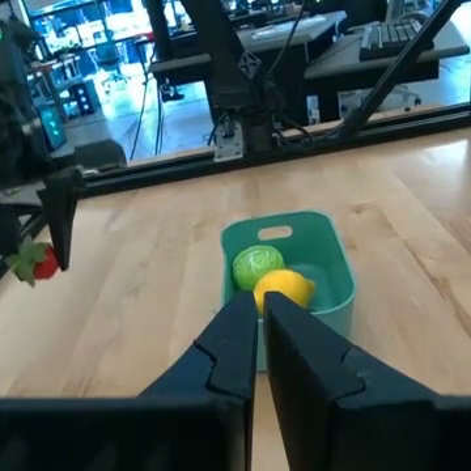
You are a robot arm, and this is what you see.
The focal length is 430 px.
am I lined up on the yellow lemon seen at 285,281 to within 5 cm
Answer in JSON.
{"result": false}
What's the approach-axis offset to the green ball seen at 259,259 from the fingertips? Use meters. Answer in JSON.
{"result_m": 0.253}
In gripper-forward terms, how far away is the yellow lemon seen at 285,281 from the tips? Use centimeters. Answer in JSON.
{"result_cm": 21.8}
